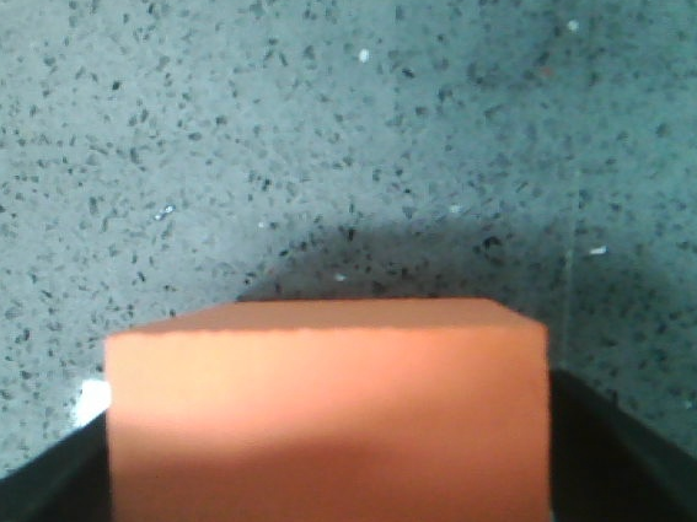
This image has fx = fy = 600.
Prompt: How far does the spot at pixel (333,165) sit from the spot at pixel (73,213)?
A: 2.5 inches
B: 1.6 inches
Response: A

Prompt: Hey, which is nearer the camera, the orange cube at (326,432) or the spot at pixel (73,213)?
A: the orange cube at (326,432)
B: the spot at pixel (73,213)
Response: A

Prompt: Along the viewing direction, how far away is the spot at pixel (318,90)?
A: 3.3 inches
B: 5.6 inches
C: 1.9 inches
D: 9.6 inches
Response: B

